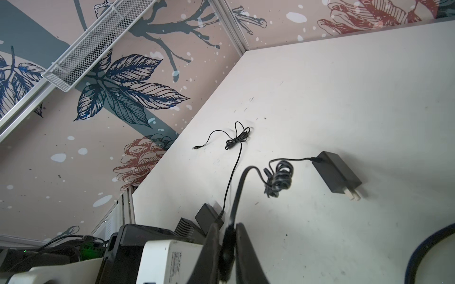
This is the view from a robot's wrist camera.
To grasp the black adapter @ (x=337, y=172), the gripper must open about 36 millimetres.
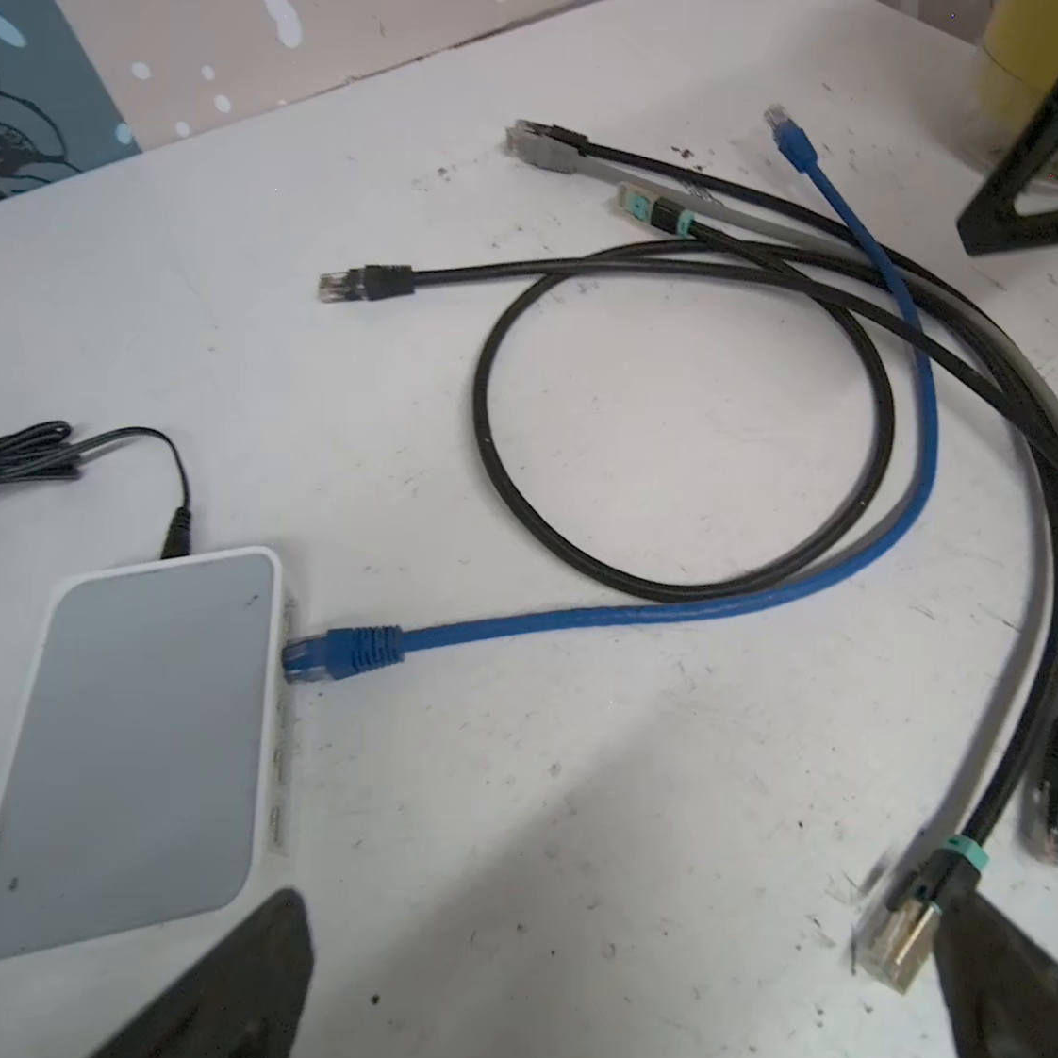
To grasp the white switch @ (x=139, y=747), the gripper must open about 71 millimetres.
